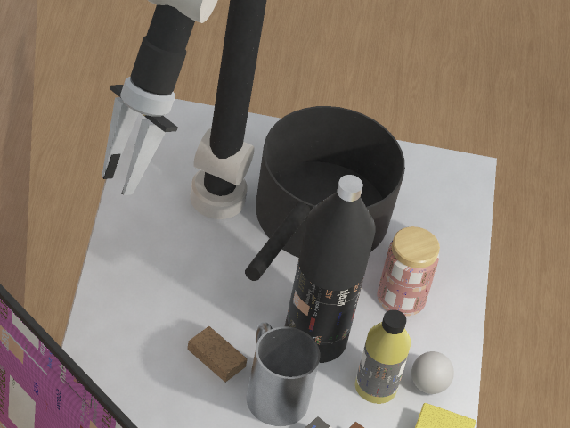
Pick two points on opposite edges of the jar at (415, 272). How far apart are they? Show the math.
Real size ≈ 6.7 cm
Edges: (385, 263), (433, 277)
Size in the image = √((433 − 385)² + (277 − 263)²) = 50 px
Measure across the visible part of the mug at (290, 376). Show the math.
Real size ≈ 8.1 cm
Edges: (251, 371), (313, 380)
Size in the image = √((313 − 251)² + (380 − 371)²) = 63 px
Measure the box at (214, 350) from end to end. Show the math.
Real size ≈ 7.6 cm
Edges: (196, 335), (238, 372)
Size in the image = √((238 − 196)² + (372 − 335)²) = 56 px
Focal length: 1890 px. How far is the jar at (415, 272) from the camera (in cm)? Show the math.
Distance from the camera = focal length × real size ÷ size in the image = 1890 × 6.7 ÷ 50 = 253.3 cm
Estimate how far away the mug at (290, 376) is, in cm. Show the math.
Distance from the camera = focal length × real size ÷ size in the image = 1890 × 8.1 ÷ 63 = 243.0 cm
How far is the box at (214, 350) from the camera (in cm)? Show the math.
Distance from the camera = focal length × real size ÷ size in the image = 1890 × 7.6 ÷ 56 = 256.5 cm
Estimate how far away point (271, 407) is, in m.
2.438
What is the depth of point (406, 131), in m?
3.900
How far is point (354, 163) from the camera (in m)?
2.767
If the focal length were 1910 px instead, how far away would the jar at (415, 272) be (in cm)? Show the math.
Distance from the camera = focal length × real size ÷ size in the image = 1910 × 6.7 ÷ 50 = 255.9 cm
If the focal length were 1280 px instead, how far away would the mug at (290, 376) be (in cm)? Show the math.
Distance from the camera = focal length × real size ÷ size in the image = 1280 × 8.1 ÷ 63 = 164.6 cm
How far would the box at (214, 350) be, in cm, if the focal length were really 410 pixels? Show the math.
Distance from the camera = focal length × real size ÷ size in the image = 410 × 7.6 ÷ 56 = 55.6 cm
